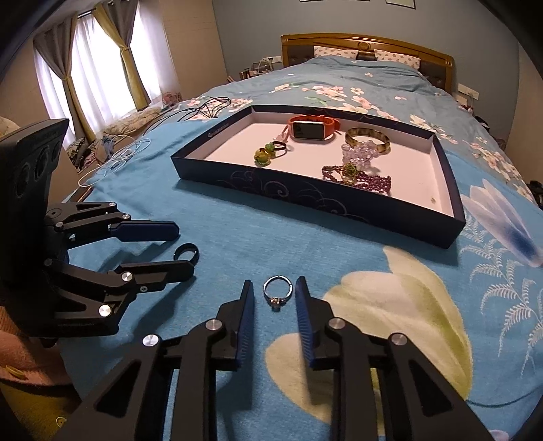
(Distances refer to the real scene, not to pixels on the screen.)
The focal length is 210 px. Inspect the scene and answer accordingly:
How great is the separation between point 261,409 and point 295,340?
0.149 ft

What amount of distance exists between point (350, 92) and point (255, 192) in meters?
0.77

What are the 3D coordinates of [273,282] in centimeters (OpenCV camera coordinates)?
(0.0, 3.1, 13.4)

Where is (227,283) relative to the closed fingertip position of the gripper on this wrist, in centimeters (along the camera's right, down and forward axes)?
(-3.2, -0.4, 0.8)

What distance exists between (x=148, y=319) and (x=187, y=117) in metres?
0.89

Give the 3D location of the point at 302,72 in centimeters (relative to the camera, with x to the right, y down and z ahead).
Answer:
(21.6, -118.9, 117.2)

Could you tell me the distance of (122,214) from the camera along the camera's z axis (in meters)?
0.14

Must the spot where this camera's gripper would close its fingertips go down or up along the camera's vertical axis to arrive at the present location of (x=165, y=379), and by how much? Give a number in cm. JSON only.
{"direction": "down", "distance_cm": 1.8}

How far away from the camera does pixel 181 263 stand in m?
0.13

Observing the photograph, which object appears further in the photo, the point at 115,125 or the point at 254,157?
the point at 115,125

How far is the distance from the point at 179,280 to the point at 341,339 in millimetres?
113

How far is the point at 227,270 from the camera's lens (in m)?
0.14

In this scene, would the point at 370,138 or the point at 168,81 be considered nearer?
the point at 370,138

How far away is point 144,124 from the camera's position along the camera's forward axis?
64.44 inches

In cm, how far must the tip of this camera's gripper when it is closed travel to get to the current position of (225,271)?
3.9

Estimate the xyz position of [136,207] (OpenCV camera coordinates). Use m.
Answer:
(-0.165, -0.034, 0.213)

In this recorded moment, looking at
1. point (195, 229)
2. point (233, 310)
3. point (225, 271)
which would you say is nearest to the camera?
point (233, 310)

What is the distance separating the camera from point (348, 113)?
250mm

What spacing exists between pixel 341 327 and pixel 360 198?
0.10m

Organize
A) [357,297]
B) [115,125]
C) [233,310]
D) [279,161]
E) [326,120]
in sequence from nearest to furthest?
[233,310]
[357,297]
[279,161]
[326,120]
[115,125]

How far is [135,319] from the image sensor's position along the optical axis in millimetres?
123

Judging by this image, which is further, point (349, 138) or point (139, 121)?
point (139, 121)

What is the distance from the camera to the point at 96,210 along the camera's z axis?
0.13m

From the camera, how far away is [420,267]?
12.1cm

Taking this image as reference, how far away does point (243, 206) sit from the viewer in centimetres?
18.5

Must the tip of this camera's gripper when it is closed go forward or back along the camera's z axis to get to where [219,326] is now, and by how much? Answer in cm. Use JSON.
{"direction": "back", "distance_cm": 5.4}

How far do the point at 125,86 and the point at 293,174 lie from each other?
2.73 meters
